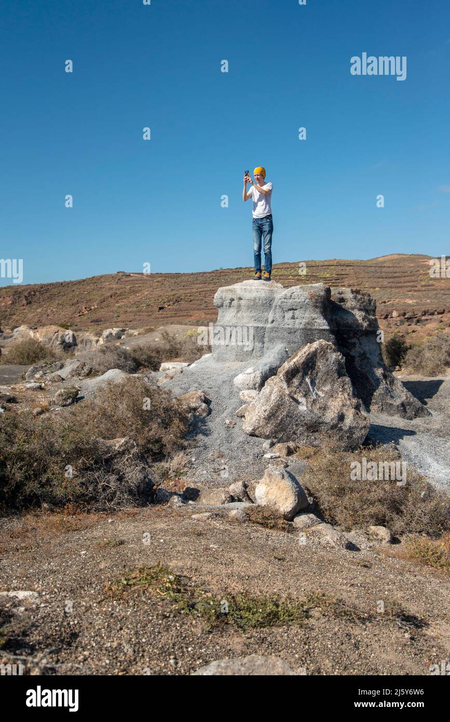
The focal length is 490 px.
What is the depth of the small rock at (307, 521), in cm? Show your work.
Opposite edges: (293, 524), (320, 519)
Physical size ~ 33.5 cm
Size in the image = sqrt((320 - 293)**2 + (524 - 519)**2) = 27 px
Distance from the camera = focal length * physical size / size in the image = 490 * 33.5 / 27 = 608.0 cm
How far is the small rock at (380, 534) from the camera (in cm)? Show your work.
Opposite edges: (367, 529), (392, 539)
Physical size ~ 31.2 cm
Size in the image = sqrt((392 - 367)**2 + (539 - 529)**2) = 27 px
Distance from the camera = focal length * physical size / size in the image = 490 * 31.2 / 27 = 566.2 cm
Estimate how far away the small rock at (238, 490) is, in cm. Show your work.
Opposite edges: (229, 486), (251, 500)
Physical size ~ 36.5 cm
Size in the image = sqrt((251 - 229)**2 + (500 - 486)**2) = 26 px
Distance from the camera = focal length * physical size / size in the image = 490 * 36.5 / 26 = 687.9 cm
